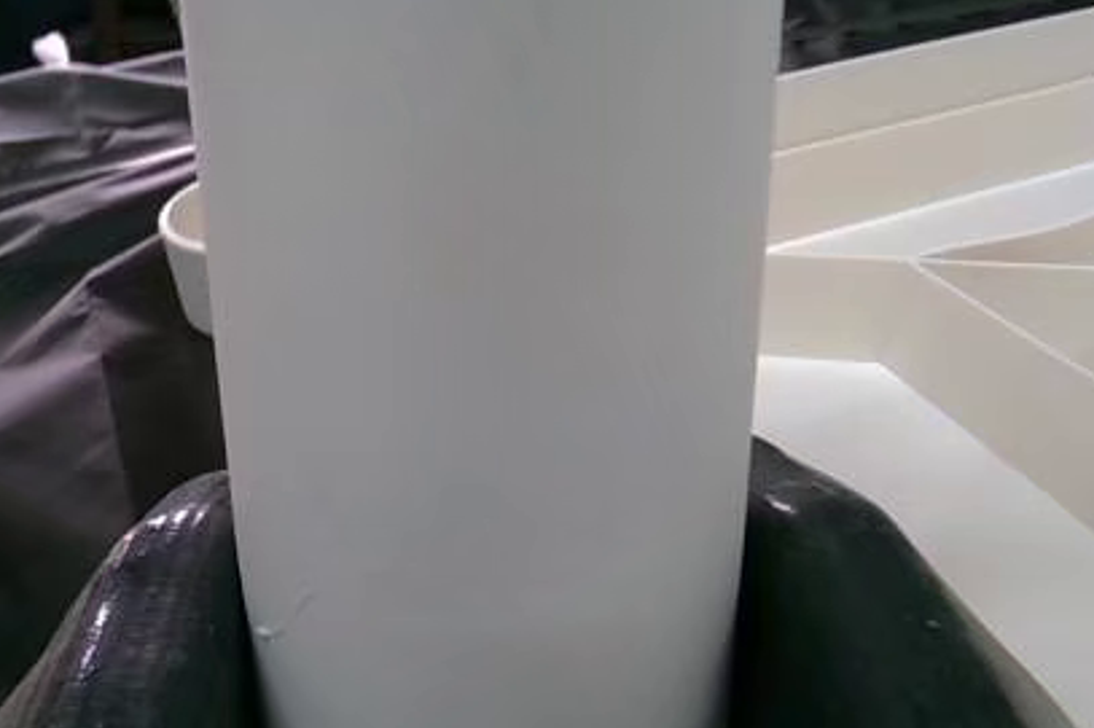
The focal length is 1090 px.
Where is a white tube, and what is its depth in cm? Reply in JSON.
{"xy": [485, 4], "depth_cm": 5.6}
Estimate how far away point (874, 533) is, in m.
0.070
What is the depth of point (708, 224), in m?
0.062
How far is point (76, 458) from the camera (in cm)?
30.9
